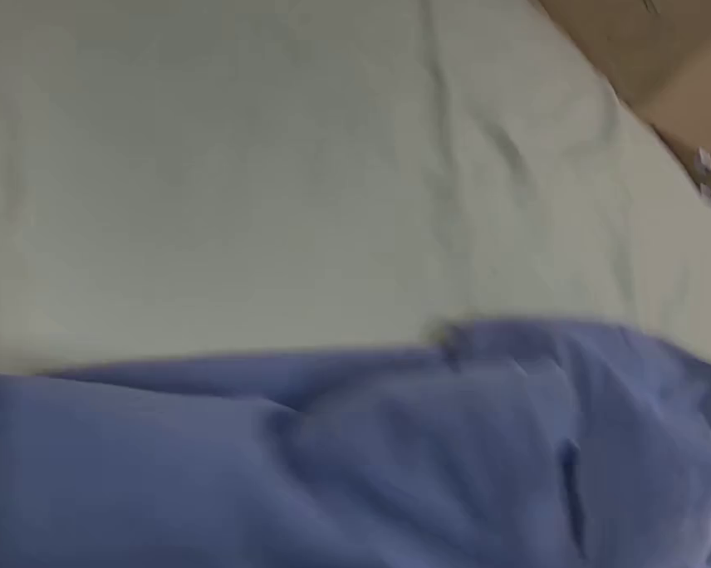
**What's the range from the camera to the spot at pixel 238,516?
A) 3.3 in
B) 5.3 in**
B

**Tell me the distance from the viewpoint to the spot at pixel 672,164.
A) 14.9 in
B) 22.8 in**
B

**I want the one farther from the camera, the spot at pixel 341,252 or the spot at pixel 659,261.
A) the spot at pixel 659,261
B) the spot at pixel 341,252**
A

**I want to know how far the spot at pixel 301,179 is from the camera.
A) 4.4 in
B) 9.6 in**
B

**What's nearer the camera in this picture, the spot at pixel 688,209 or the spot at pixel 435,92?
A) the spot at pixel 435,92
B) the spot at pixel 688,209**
A

